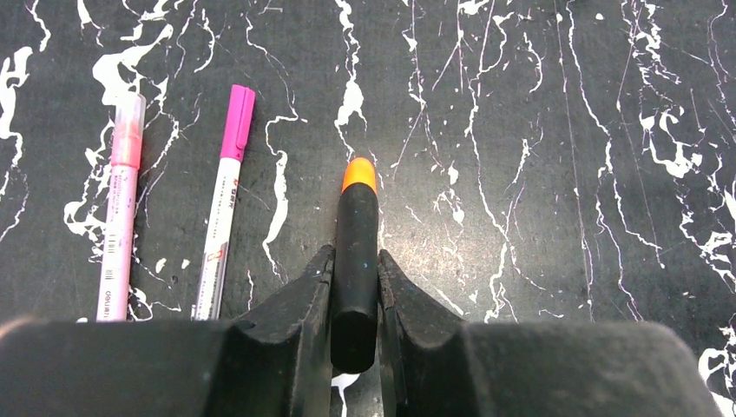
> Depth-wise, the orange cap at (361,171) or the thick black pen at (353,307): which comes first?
thick black pen
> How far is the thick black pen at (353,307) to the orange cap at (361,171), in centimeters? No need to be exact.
8
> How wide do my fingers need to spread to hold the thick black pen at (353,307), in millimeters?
13
